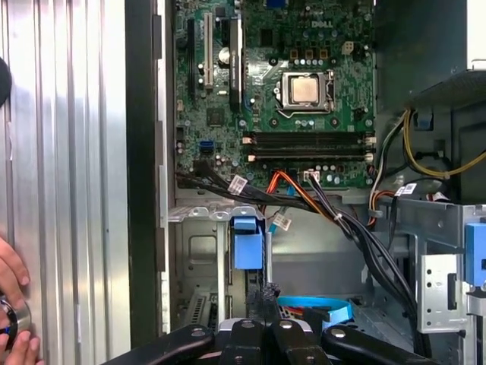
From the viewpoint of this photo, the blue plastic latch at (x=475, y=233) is 22.0 cm away.
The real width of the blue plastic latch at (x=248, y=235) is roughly 2.1 cm.
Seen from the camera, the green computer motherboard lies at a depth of 36.9 cm.
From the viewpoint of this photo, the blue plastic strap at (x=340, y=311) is 19.4 cm away.
